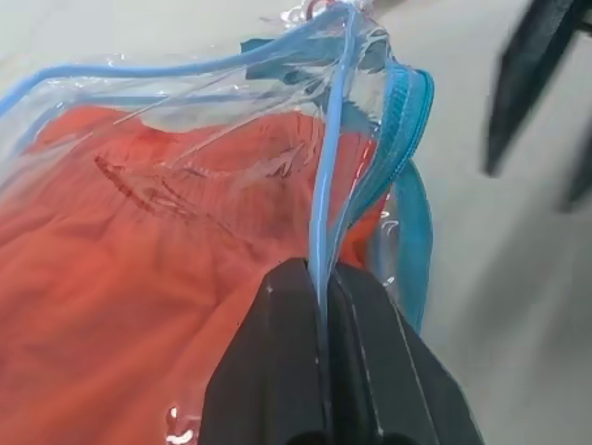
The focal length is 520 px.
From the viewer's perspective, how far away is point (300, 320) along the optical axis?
0.07 m

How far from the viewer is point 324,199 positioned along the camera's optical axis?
92mm

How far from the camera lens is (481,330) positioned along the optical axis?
195mm

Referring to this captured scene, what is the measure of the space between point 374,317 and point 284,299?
1.3cm

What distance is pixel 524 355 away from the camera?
0.19 metres

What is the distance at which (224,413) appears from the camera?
0.194 feet

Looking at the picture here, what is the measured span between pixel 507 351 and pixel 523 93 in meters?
0.10

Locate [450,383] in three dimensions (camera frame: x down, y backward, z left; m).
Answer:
(0.021, -0.065, -0.020)

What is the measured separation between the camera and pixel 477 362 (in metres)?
0.19

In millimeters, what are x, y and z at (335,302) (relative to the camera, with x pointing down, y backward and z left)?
(12, -77, -6)

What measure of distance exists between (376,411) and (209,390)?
0.80 inches

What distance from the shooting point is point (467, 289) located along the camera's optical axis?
0.21 meters

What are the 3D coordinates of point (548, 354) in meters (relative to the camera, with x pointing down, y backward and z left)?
(0.048, -0.188, -0.092)

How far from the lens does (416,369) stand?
65mm

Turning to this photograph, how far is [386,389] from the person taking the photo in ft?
0.20
